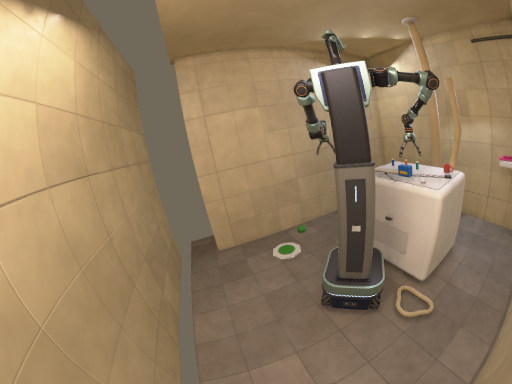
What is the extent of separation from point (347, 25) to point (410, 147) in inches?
72.57

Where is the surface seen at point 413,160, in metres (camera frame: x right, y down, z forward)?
(2.251, -0.450, 2.169)

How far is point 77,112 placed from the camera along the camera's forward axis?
1.936 feet

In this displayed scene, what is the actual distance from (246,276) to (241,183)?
981 millimetres

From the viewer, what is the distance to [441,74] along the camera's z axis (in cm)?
128.9

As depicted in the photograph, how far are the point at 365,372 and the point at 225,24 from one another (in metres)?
2.587

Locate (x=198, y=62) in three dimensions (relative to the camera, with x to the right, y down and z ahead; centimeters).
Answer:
(-61.3, -138.1, 173.1)

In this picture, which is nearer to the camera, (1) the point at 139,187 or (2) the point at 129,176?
(2) the point at 129,176

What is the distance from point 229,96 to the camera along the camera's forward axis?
6.275ft

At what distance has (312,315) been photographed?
44.03 inches

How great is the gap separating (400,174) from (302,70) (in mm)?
1688

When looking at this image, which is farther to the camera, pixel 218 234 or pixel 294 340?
pixel 218 234

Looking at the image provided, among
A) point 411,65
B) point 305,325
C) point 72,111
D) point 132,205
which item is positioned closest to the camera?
point 72,111

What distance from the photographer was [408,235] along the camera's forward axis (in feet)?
3.636

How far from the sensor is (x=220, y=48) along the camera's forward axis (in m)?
1.691

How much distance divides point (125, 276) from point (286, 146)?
6.539 feet

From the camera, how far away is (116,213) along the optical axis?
888 millimetres

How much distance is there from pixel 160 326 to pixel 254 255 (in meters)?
1.255

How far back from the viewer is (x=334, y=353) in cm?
79.1

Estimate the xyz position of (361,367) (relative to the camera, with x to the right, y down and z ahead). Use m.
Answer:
(0.560, 0.932, 0.642)

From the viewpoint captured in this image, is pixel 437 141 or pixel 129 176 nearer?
pixel 129 176

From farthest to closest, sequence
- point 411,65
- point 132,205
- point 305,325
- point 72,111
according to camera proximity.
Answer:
point 411,65 > point 132,205 > point 305,325 > point 72,111

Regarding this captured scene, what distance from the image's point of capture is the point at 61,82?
1.431 ft
